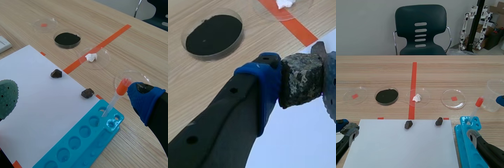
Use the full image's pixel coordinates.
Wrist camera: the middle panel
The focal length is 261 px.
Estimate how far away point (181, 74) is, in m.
0.341
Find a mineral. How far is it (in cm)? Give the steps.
Location: (302, 80)
Opposite edges: (300, 105), (303, 53)
Apparent size = sqrt((303 - 300)^2 + (105 - 53)^2) = 52 px
Physical size ≈ 2.9 cm
Depth = focal length * physical size / apparent size = 261 * 2.9 / 52 = 14.6 cm
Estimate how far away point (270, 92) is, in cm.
12.7
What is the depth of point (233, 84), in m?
0.106
